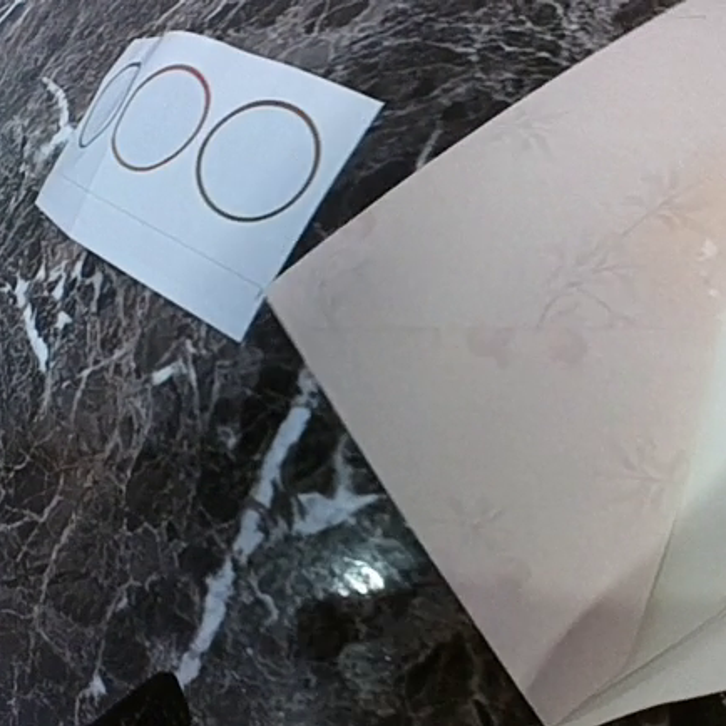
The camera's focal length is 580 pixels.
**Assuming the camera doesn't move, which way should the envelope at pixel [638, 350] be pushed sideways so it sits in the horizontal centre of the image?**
Left.

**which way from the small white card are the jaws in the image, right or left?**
Right.

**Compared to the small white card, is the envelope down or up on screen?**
Down.

